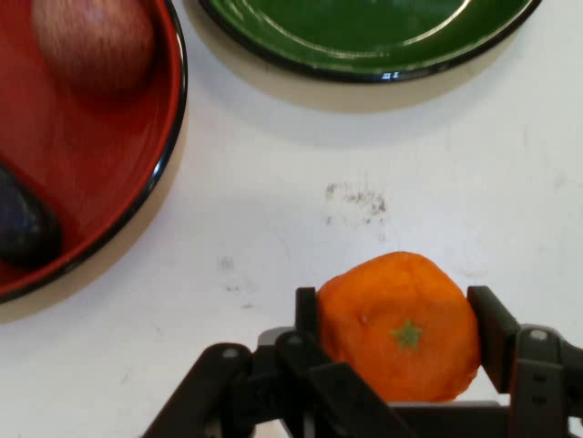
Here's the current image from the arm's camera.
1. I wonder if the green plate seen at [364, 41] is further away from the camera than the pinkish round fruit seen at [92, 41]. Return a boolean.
true
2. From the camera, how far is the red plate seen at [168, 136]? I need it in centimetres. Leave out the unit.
28.4
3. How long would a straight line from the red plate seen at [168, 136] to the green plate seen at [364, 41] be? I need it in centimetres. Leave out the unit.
13.4
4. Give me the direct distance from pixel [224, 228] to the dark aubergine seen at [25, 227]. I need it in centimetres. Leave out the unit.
10.0
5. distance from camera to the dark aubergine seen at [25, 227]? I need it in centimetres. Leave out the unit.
27.6
